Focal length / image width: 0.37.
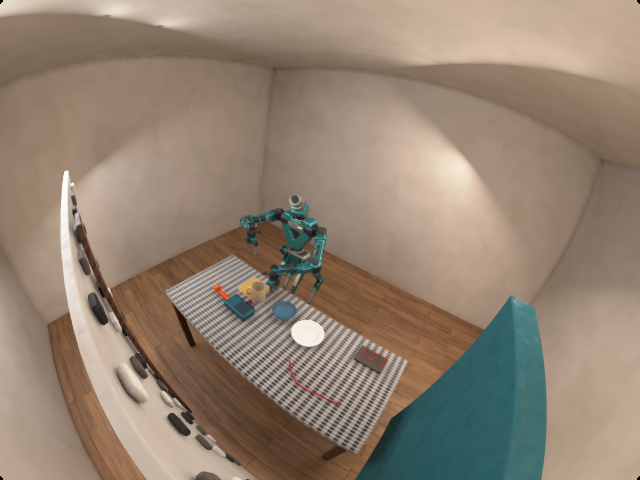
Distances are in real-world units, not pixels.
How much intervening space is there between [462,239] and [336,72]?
2.535 metres

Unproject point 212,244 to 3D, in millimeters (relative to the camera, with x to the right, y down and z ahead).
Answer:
(-1615, 68, 3352)

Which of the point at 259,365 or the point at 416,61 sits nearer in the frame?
the point at 259,365

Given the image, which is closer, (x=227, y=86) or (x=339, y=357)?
(x=339, y=357)

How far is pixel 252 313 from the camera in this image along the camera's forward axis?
1.531m

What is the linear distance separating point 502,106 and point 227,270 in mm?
3066

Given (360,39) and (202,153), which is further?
(202,153)

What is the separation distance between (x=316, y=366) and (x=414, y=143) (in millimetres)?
2363

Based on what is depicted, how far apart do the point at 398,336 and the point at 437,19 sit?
2741 mm

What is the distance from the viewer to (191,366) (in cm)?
173.8

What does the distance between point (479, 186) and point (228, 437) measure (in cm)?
326.9

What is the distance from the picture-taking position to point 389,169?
264.5 centimetres

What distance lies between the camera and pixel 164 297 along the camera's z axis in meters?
2.323

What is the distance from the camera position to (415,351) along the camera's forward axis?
225.9cm

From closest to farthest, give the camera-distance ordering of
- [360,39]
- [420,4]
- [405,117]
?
[420,4] < [360,39] < [405,117]

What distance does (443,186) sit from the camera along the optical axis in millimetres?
2353

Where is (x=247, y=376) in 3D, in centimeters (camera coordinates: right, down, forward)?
(-41.1, 77.4, 116.4)

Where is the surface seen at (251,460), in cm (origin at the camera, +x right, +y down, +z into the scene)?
(-50.0, 161.0, 116.9)

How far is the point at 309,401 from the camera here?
1.096 metres

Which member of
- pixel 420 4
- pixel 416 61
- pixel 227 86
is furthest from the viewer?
pixel 227 86

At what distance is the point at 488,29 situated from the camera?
0.535 meters

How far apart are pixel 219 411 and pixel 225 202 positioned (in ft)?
9.293

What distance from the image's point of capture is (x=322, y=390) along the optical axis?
116.5 centimetres
